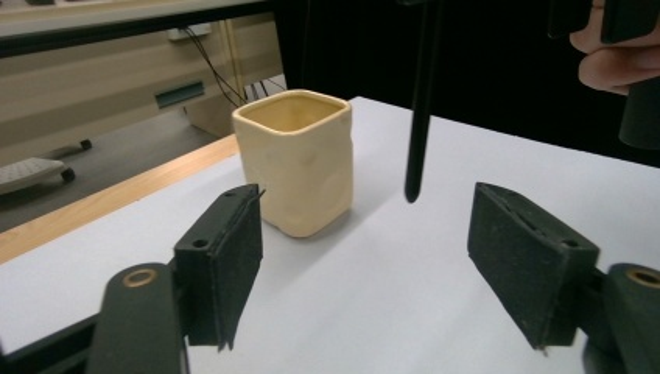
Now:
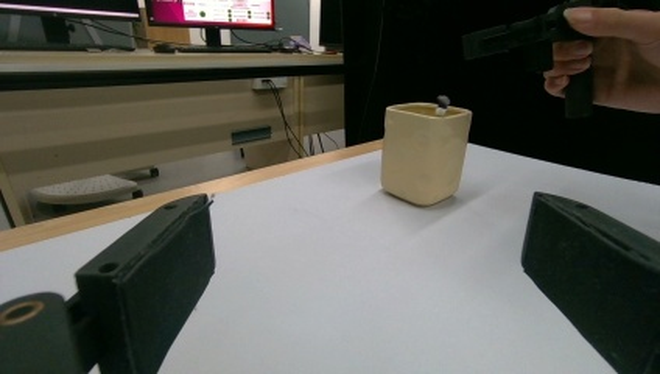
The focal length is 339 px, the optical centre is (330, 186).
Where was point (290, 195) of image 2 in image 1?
[132, 238]
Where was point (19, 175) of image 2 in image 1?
out of view
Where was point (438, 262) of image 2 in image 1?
[287, 357]
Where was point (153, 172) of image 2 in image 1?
[84, 144]
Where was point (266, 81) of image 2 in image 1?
[184, 30]
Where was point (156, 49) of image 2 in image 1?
[30, 1]
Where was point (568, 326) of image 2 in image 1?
out of view
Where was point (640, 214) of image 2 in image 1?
[572, 213]
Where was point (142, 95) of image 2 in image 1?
[24, 65]
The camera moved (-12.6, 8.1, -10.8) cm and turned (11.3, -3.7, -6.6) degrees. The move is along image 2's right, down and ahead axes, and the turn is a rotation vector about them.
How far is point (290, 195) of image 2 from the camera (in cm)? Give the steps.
Same point in image 1: (132, 238)
Lens distortion: small
Corrected for the turn = (132, 238) rotated by (-11.3, 3.7, 6.6) degrees = (144, 283)
Shift in x = 144 - 290 = -146 px
Pixels from centre = 144 - 330 = -186 px
Depth = (focal length · move right - pixels from centre · move ahead) / shift = (339 · (-12.6) - (-186) · (-10.8)) / (-146) = (-4271.4 - 2008.8) / (-146) = -6280.2 / (-146) = 43.0 cm
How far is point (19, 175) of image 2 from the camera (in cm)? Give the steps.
Same point in image 1: out of view, so can't triangulate
Depth ≈ 109.3 cm
